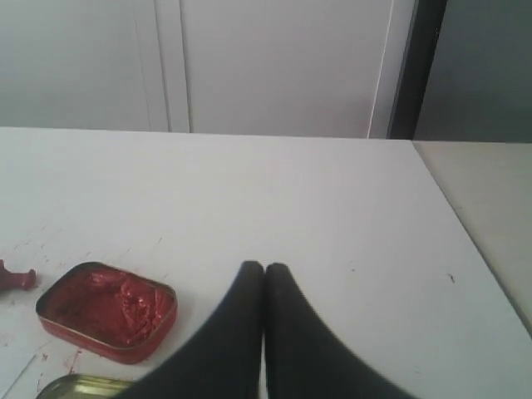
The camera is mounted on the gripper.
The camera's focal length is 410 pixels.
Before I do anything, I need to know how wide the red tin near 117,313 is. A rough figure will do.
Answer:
9 cm, roughly.
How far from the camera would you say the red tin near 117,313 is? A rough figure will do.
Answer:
42 cm, roughly.
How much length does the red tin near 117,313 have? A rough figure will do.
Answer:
That's around 13 cm.
